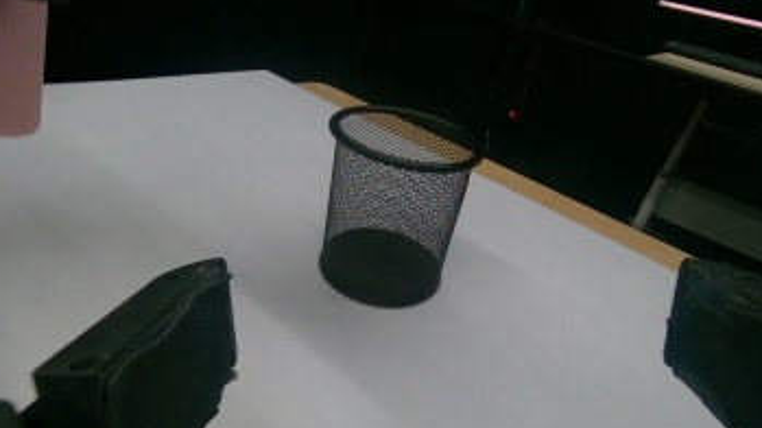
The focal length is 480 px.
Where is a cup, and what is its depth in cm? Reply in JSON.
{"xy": [385, 228], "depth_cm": 26.6}
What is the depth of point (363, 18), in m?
1.427
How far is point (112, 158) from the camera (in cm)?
37.5
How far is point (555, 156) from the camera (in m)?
1.838
